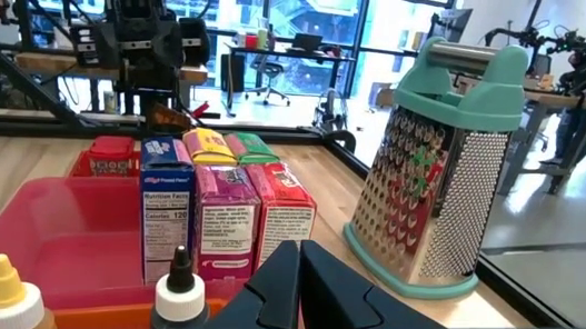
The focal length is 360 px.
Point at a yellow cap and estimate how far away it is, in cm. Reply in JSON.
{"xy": [8, 292], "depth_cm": 16.9}
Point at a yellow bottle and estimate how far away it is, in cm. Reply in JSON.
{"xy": [15, 318], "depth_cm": 16.3}
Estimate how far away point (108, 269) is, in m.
0.356
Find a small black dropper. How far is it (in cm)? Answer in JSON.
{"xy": [180, 279], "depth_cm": 19.5}
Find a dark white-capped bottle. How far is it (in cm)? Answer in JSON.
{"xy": [180, 309], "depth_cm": 19.4}
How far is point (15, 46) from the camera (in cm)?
160.8
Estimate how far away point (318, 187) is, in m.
0.606
